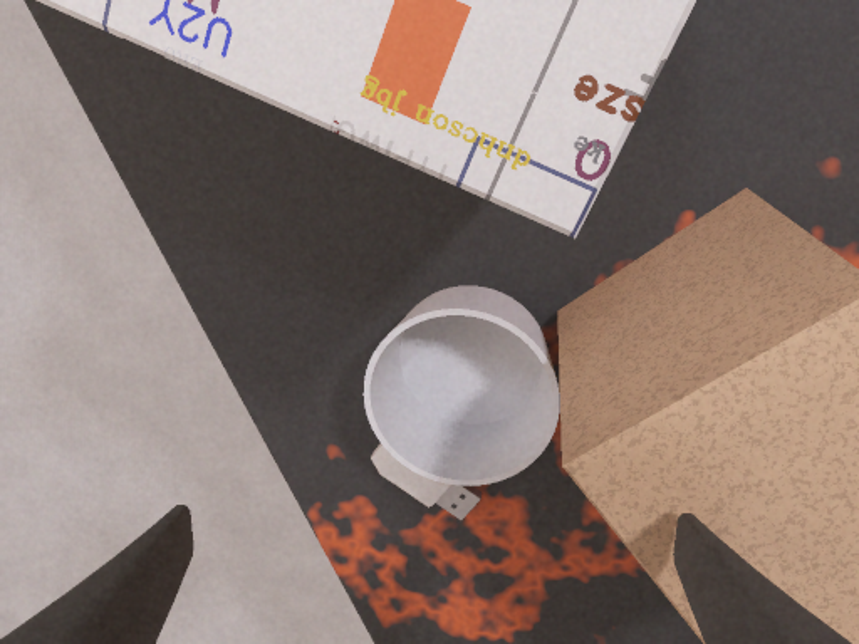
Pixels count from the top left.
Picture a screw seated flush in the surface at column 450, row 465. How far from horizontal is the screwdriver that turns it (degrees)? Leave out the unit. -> 6
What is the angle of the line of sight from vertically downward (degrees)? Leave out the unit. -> 23
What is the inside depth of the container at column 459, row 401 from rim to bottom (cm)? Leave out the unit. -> 3
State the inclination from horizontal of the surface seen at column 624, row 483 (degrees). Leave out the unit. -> 0
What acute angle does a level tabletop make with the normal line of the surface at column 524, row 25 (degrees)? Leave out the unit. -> 90
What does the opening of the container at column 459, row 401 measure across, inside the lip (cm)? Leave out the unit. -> 5
